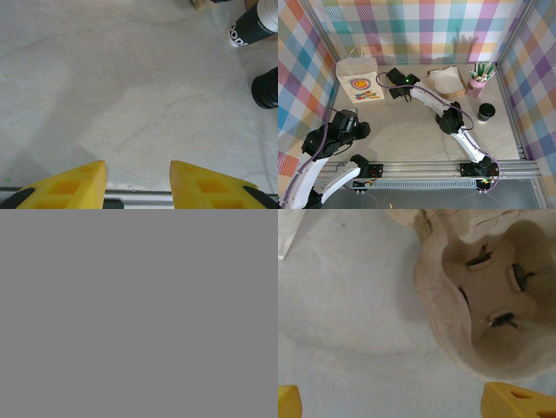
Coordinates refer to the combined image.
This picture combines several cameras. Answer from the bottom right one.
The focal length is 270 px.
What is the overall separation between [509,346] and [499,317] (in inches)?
1.24

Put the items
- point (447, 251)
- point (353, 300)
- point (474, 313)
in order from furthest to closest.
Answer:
point (353, 300)
point (474, 313)
point (447, 251)

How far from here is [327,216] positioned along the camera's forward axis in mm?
225

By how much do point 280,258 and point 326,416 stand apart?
13.6cm

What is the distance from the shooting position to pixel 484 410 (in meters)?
0.097

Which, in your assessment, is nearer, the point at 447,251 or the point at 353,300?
the point at 447,251

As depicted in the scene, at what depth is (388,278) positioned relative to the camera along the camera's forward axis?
23.0 cm

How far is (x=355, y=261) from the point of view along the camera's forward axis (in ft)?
0.744

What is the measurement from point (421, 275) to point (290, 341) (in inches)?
5.03

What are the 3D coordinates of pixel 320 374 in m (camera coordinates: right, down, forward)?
(-0.079, 0.050, 0.215)

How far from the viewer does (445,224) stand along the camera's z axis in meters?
0.157

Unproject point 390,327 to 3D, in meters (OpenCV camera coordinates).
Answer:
(-0.023, 0.012, 0.227)

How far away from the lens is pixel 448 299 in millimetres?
155

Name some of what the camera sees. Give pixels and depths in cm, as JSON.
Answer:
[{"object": "moulded brown pulp cup carrier", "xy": [498, 303], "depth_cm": 20.6}]

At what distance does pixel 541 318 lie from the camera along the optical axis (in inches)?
7.78

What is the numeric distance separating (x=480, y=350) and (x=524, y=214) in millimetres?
90

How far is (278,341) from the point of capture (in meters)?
0.211

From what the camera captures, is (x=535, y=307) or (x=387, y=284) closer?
(x=535, y=307)
